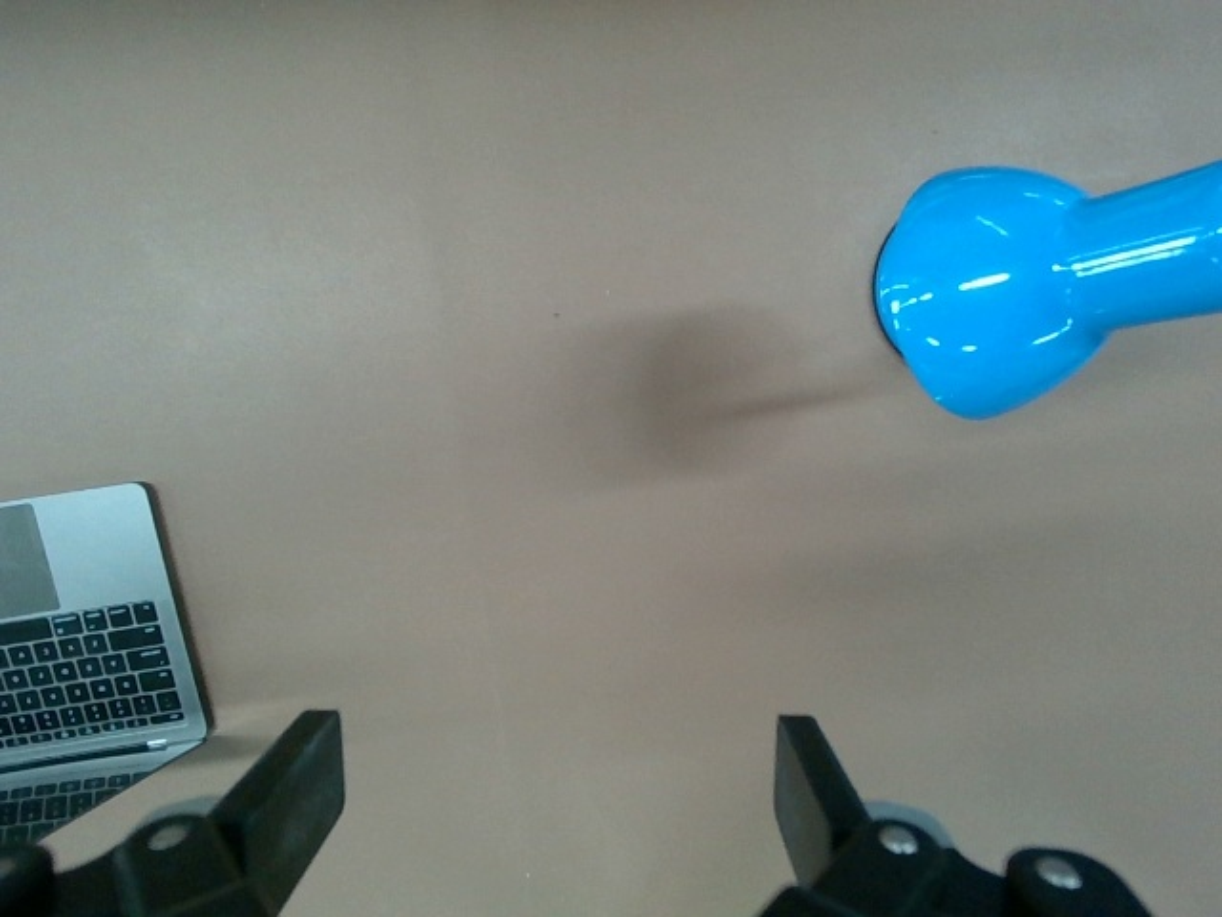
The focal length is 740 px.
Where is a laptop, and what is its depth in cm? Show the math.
Pixel: (104, 702)
Edges: (105, 488), (105, 797)
Span in the image = 797 - 488 = 309 px
Real span ≈ 23.7 cm
Distance from the camera = focal length * real span / span in the image = 740 * 23.7 / 309 = 56.8 cm
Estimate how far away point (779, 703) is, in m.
0.608
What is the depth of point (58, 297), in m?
0.539
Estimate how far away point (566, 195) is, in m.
0.542
